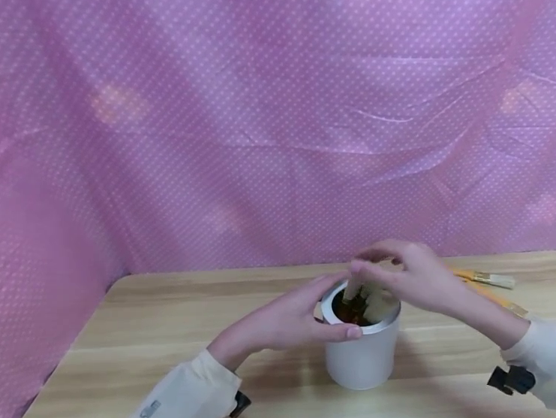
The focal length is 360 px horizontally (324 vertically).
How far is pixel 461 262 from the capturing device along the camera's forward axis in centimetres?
66.0

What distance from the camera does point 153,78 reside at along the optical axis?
53.0 cm

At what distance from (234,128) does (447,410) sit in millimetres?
523

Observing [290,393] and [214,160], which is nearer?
[290,393]

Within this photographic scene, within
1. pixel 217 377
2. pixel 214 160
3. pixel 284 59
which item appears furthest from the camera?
pixel 214 160

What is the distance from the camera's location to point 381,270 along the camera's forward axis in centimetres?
39.0

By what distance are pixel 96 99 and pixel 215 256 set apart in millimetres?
344

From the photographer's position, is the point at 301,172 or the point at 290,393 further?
the point at 301,172

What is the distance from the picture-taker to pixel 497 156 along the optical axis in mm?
554

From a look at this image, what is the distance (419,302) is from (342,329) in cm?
9.4

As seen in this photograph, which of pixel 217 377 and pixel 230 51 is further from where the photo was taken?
pixel 230 51

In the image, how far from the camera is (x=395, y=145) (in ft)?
1.732

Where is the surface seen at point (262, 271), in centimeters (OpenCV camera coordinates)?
(-3.0, 14.2, 75.7)

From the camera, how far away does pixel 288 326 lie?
1.314 feet

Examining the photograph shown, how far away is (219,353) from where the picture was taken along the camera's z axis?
1.272ft

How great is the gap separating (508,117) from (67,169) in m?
0.693

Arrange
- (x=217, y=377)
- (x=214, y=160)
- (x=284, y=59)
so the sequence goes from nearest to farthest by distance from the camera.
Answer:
(x=217, y=377) → (x=284, y=59) → (x=214, y=160)

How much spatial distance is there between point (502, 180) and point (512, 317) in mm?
343

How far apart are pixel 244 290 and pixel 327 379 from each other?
265 millimetres

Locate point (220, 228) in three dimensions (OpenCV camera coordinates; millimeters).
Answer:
(-102, 39, 692)

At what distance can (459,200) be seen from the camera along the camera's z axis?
0.609 m

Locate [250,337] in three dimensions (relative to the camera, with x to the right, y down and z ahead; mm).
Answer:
(-29, 150, 392)

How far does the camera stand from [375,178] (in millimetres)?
576
